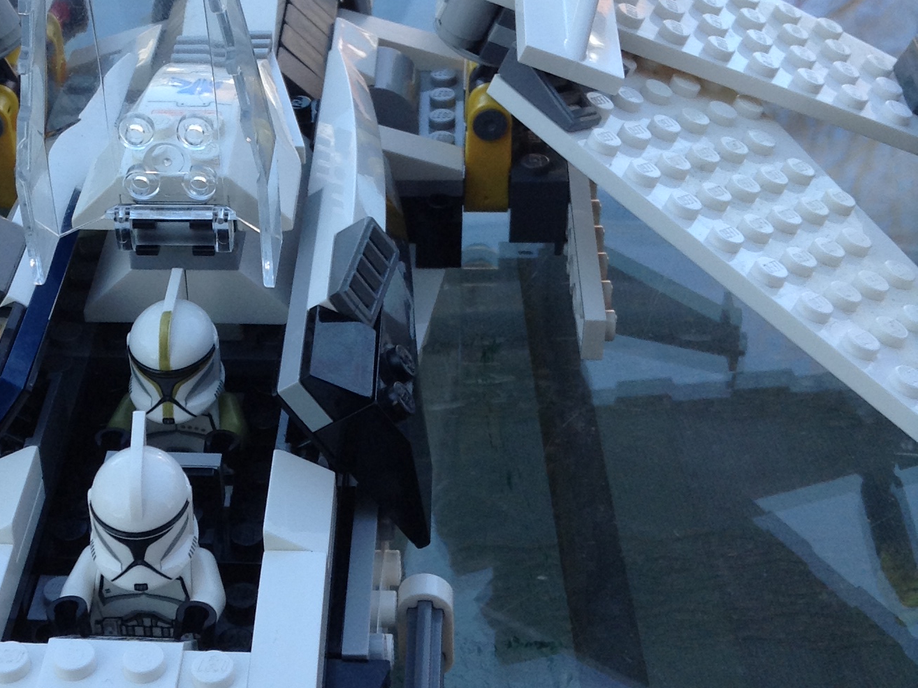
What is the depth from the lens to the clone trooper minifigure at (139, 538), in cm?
21.4
